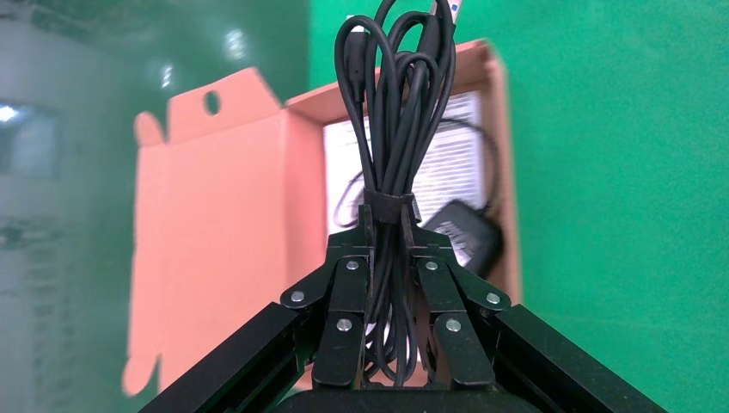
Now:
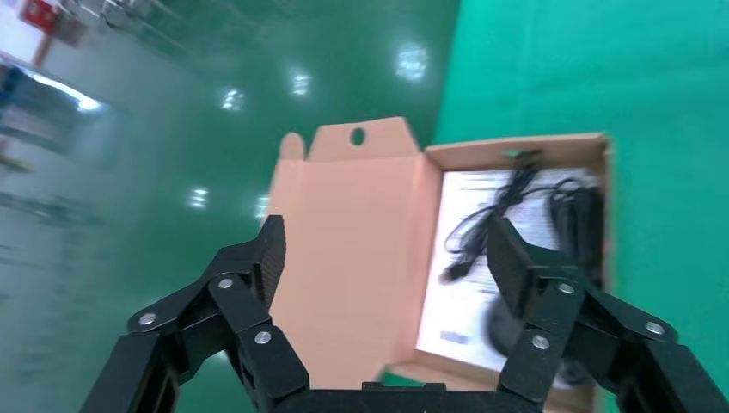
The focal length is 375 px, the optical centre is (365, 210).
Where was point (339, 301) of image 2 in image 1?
[231, 308]
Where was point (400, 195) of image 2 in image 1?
[269, 168]
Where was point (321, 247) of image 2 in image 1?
[201, 246]
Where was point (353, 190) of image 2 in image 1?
[221, 171]
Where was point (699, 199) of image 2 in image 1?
[611, 105]
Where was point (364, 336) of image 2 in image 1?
hidden
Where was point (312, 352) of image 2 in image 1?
hidden
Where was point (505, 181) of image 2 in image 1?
hidden
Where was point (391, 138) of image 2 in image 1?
[247, 97]
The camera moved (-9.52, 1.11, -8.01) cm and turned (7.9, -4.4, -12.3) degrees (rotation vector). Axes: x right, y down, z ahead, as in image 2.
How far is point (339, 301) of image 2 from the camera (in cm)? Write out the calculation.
In image 1: (231, 308)
Lens distortion: small
With the camera's turn undone = (231, 308) rotated by (-7.9, 4.4, 12.3) degrees = (234, 333)
Disparity in x = 234 − 339 = -105 px
Pixels from centre = 234 − 365 = -131 px
Depth = (focal length × move right − pixels from centre × move ahead) ÷ disparity = (375 × (-9.52) − (-131) × (-8.01)) ÷ (-105) = (-3570 − 1049.31) ÷ (-105) = -4619.31 ÷ (-105) = 44.0 cm
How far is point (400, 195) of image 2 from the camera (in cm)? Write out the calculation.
In image 1: (269, 168)
Lens distortion: small
With the camera's turn undone = (269, 168) rotated by (-7.9, 4.4, 12.3) degrees = (305, 204)
Disparity in x = 305 − 400 = -95 px
Pixels from centre = 305 − 365 = -60 px
Depth = (focal length × move right − pixels from centre × move ahead) ÷ disparity = (375 × (-9.52) − (-60) × (-8.01)) ÷ (-95) = (-3570 − 480.6) ÷ (-95) = -4050.6 ÷ (-95) = 42.6 cm
